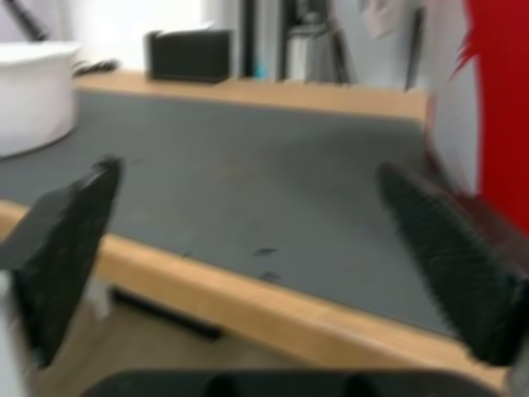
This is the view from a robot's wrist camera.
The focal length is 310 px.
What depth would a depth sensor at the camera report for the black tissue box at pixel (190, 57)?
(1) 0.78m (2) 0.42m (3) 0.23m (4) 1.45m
(1) 0.78m
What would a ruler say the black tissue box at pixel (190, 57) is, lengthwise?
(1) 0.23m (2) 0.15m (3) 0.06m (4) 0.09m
(1) 0.23m
